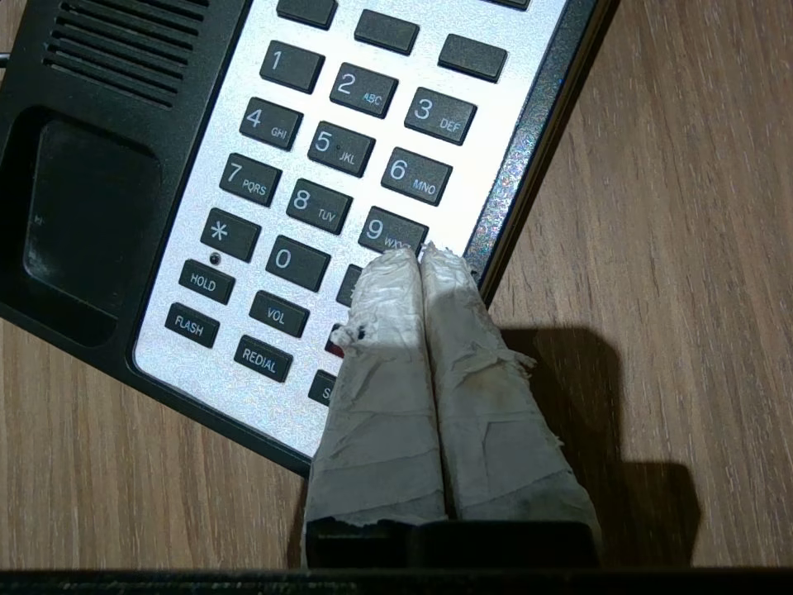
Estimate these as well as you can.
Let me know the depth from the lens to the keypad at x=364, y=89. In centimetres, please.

12.2 cm

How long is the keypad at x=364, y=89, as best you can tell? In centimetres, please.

1.4 cm

